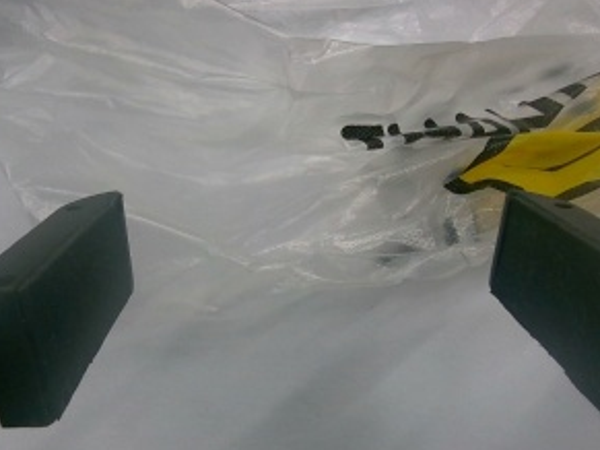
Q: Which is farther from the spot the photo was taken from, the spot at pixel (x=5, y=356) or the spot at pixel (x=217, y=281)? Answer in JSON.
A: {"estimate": "spot at pixel (x=217, y=281)"}
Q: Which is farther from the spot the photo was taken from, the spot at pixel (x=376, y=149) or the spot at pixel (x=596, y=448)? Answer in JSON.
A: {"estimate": "spot at pixel (x=376, y=149)"}
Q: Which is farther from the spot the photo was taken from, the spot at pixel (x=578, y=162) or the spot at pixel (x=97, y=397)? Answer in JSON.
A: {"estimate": "spot at pixel (x=578, y=162)"}
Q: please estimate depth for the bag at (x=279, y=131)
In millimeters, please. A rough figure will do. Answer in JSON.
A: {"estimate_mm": 136}
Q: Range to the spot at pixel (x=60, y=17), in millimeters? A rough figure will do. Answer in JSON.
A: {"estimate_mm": 130}
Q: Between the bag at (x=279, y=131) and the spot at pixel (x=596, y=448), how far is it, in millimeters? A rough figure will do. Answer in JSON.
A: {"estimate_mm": 119}
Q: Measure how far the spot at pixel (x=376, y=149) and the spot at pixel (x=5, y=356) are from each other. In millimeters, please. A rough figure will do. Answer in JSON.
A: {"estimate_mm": 115}
